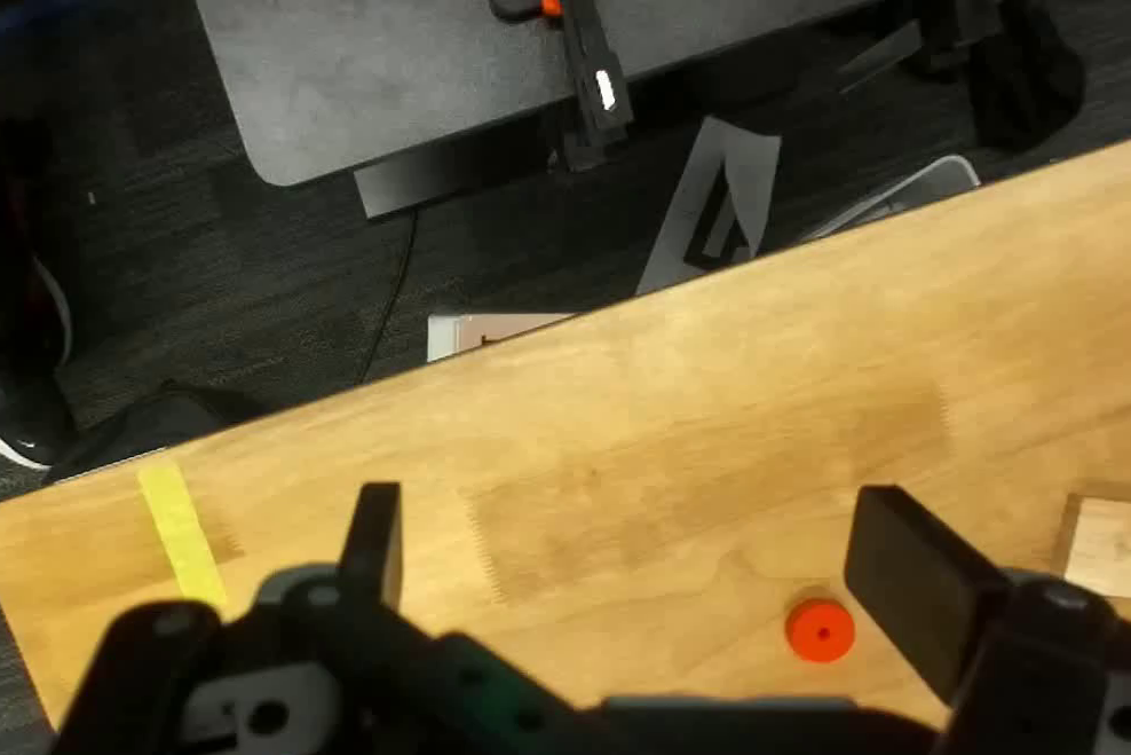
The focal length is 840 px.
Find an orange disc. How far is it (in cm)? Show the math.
Position in the image: (822, 622)
Edges: (785, 630), (854, 630)
Size in the image = 854 - 785 = 69 px
Physical size: about 3.9 cm
Distance from the camera = focal length * physical size / size in the image = 840 * 3.9 / 69 = 47.5 cm
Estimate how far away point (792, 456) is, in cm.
47.4
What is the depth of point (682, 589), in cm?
48.5
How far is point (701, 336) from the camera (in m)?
0.465
